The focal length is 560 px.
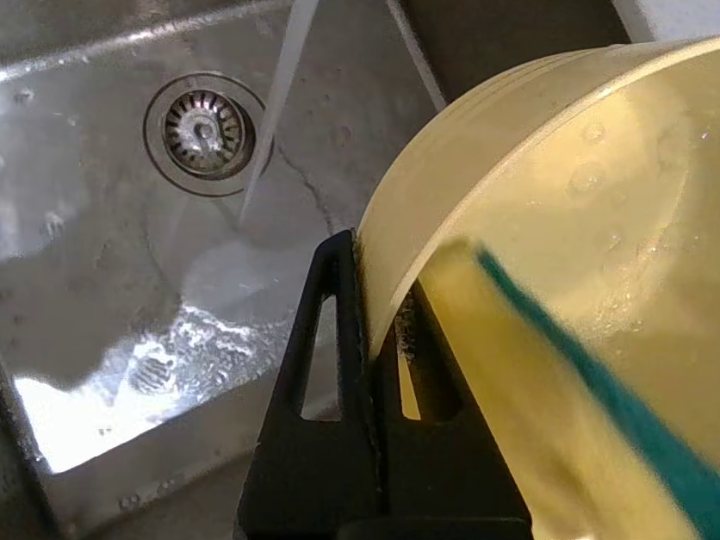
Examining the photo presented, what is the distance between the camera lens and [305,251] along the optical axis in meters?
0.509

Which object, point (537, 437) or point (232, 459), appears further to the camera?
point (232, 459)

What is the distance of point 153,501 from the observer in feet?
1.383

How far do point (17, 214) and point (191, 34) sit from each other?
0.737 feet

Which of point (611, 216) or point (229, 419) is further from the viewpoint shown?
point (229, 419)

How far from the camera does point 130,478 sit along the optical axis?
42.1 cm

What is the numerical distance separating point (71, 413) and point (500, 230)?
391mm

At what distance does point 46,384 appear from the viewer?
0.416 m

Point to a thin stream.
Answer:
(282, 90)

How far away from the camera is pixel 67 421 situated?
1.364ft

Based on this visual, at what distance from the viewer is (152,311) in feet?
1.488

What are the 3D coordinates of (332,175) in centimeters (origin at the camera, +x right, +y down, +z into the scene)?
(-2.7, -8.9, 52.8)

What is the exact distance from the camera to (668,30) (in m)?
0.391

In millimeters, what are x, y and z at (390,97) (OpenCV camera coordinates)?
(29, -169, 558)

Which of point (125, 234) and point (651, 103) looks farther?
point (125, 234)

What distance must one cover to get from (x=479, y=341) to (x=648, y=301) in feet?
0.166

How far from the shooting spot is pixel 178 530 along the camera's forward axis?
382mm

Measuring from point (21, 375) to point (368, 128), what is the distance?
0.375 m

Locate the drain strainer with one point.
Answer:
(205,133)
